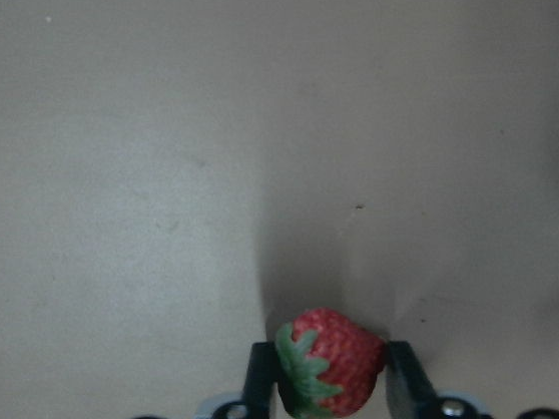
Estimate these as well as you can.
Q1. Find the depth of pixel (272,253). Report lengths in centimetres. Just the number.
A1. 15.2

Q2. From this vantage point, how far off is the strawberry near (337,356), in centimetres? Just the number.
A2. 13.6

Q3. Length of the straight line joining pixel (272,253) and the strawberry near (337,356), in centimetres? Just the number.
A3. 3.8

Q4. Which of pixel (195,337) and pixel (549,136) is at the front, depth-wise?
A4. pixel (549,136)

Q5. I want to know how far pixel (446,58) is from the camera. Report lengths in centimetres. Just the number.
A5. 13.3

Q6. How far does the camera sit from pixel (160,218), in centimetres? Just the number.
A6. 15.2

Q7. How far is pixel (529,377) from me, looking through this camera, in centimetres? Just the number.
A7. 15.5

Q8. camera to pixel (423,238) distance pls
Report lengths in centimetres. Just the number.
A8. 14.7

